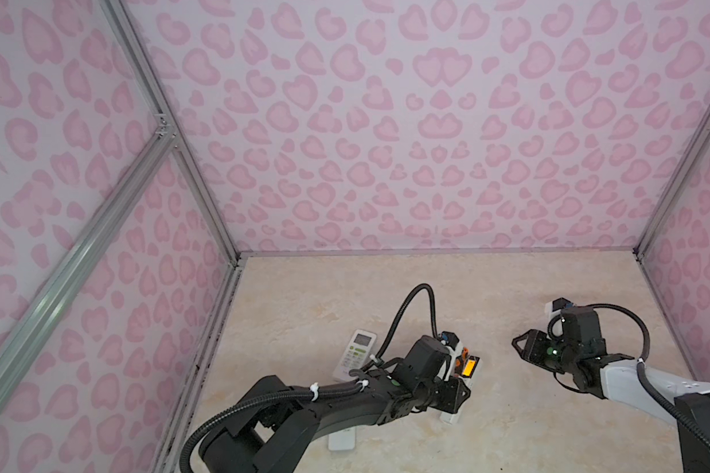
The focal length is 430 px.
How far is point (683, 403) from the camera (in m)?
0.49
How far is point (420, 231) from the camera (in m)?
1.21
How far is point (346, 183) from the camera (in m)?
1.09
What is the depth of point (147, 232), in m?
0.90
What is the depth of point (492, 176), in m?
1.08
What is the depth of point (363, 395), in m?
0.61
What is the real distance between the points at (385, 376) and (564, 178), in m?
0.72
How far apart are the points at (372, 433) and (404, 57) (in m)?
0.78
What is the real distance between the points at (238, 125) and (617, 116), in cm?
85.3
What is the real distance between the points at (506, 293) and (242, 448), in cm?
80.7
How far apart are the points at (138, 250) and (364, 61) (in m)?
0.60
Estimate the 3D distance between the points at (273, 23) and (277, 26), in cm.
0.9
